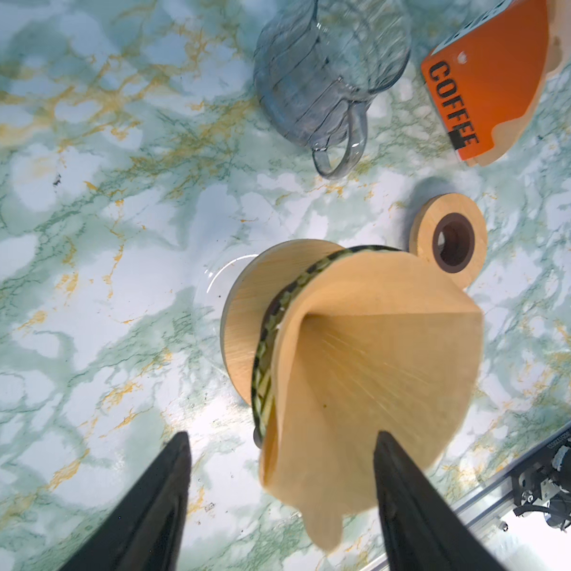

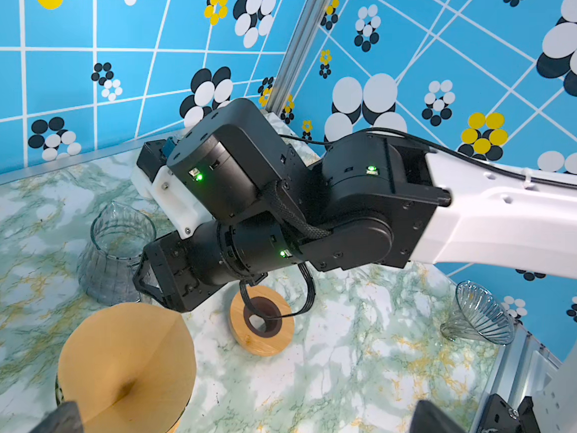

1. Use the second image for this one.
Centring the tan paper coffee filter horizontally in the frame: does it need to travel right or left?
Right
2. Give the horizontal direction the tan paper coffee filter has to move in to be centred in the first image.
Left
